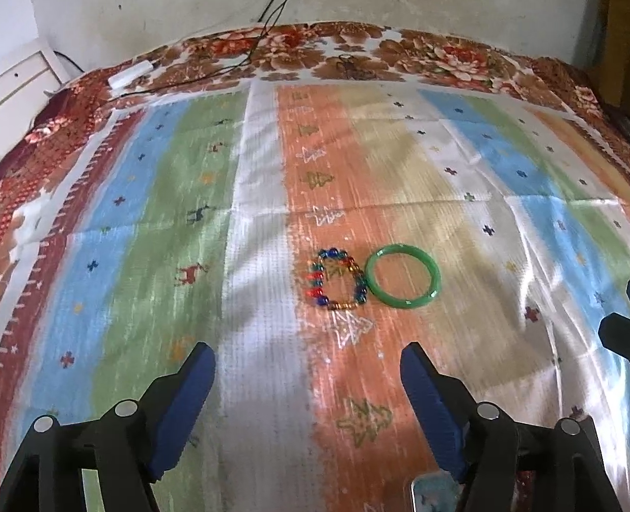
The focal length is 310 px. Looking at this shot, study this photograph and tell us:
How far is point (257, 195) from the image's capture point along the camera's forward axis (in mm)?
363

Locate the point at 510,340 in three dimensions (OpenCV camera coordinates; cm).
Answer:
(18.0, 7.5, 23.9)

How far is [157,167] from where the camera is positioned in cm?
41.1

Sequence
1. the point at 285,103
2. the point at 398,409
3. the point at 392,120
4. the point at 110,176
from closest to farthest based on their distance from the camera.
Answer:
the point at 398,409 < the point at 110,176 < the point at 392,120 < the point at 285,103

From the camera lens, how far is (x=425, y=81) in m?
0.665

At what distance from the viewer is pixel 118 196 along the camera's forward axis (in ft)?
1.217

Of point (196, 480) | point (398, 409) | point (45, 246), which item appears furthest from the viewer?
point (45, 246)

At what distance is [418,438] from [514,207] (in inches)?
12.58

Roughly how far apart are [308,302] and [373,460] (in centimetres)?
14.1

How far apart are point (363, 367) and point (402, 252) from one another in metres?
0.129

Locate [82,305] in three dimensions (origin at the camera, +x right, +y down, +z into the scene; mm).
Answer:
(-242, 49, 257)

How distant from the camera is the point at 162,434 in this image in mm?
64

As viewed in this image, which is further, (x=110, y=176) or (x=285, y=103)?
(x=285, y=103)

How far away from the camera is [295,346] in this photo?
240 mm

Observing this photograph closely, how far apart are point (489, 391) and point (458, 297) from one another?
0.095 metres

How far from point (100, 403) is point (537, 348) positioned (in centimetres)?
39.1

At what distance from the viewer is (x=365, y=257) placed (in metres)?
0.305

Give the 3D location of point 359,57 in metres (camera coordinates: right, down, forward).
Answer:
(0.121, -0.533, 0.715)

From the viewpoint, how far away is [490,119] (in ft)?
1.787

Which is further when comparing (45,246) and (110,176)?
(110,176)

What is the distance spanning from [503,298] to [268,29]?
0.949 m

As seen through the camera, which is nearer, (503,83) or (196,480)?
(196,480)

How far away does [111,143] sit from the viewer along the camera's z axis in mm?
482
